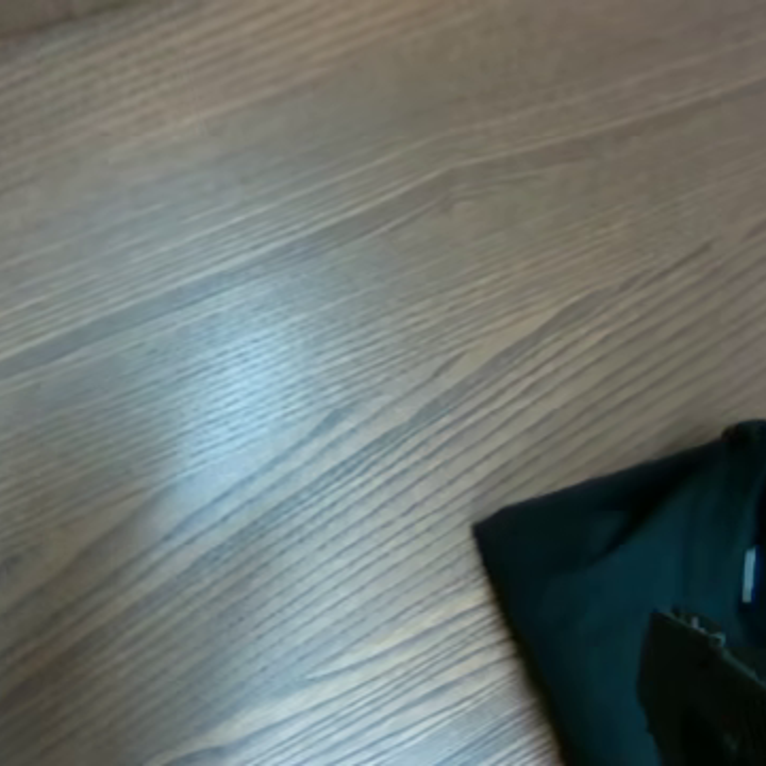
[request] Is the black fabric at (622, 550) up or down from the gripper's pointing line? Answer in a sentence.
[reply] In the gripper's frame, the vertical direction toward the black fabric at (622, 550) is down.
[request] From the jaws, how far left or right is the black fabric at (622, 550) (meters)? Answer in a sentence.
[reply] Seen from the wrist camera, the black fabric at (622, 550) is offset from the fingertips by 0.149 m right.
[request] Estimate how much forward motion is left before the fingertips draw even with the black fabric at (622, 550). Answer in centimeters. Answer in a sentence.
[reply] The black fabric at (622, 550) lies ahead of the gripper tips, along the gripper axis, by 19.3 cm.
